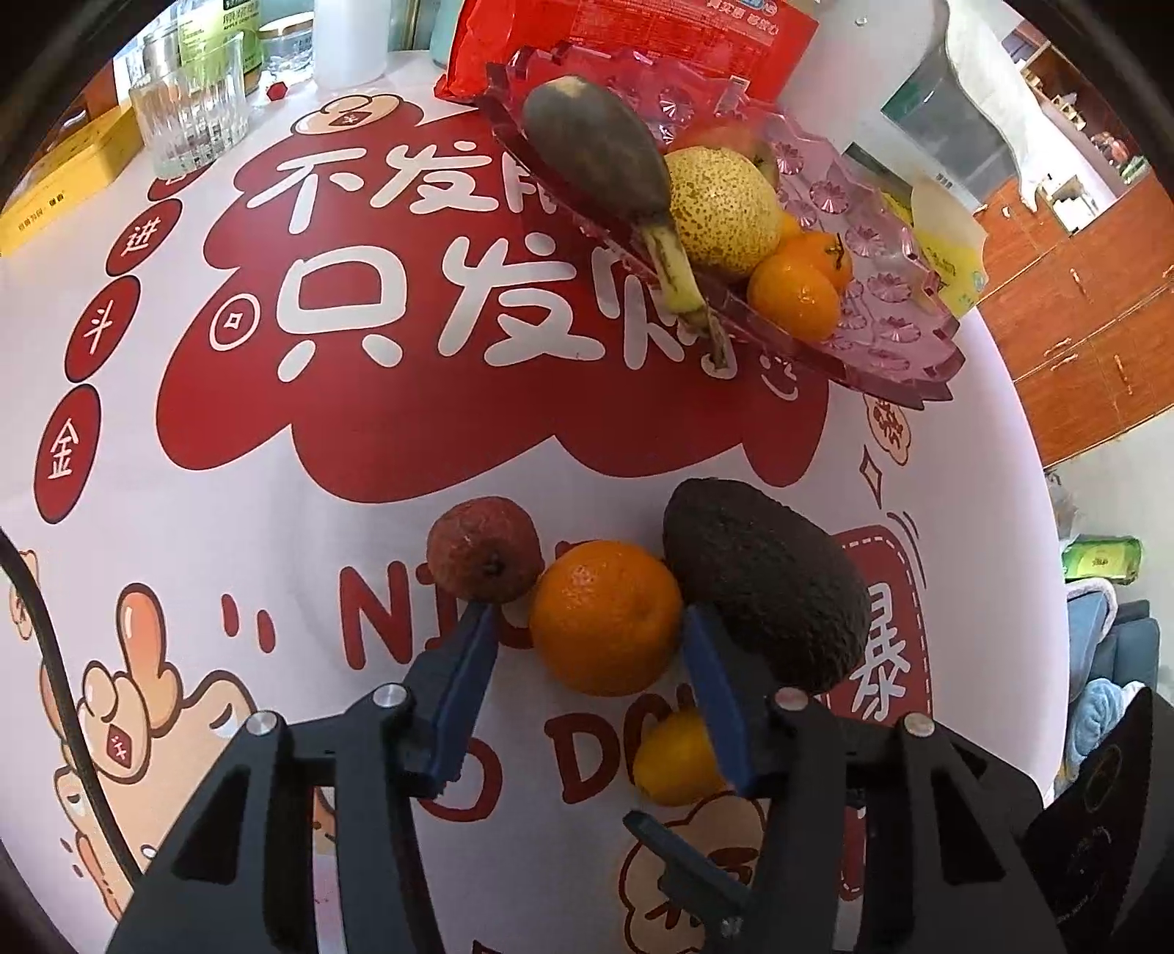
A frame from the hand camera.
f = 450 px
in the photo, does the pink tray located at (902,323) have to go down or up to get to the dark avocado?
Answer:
down
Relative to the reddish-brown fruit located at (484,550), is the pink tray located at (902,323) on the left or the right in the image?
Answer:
right
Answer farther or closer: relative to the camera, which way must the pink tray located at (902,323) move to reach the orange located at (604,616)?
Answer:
closer
